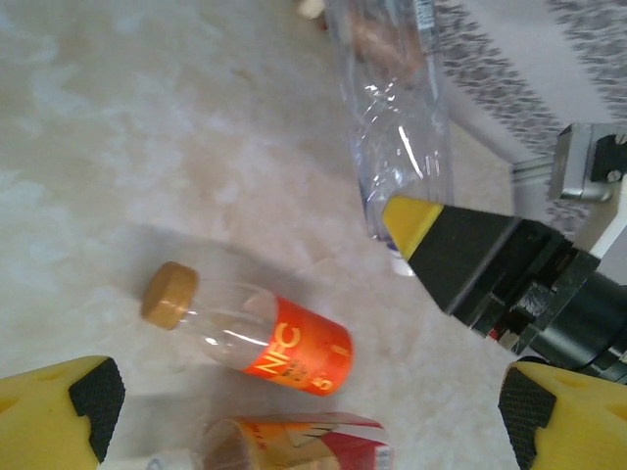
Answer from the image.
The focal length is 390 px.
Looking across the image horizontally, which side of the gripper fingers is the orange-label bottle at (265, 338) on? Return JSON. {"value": "left"}
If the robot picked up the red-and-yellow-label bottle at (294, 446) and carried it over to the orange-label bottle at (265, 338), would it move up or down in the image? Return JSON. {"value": "up"}
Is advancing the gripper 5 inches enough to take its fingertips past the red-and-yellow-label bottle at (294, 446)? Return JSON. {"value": true}
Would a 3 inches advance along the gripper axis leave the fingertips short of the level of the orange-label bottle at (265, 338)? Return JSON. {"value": true}
